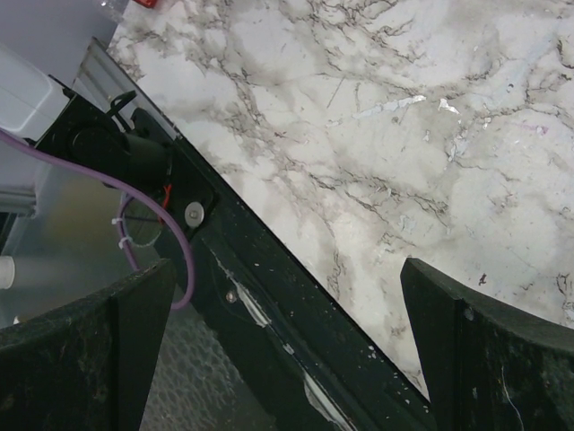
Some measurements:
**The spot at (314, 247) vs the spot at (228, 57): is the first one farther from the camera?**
No

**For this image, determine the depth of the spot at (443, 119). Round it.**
Looks like 11 in.

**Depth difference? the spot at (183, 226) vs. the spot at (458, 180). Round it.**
I'd say 7 in.

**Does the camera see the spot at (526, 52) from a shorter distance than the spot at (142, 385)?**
No

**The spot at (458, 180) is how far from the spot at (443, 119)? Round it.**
Around 2 in, point to point.

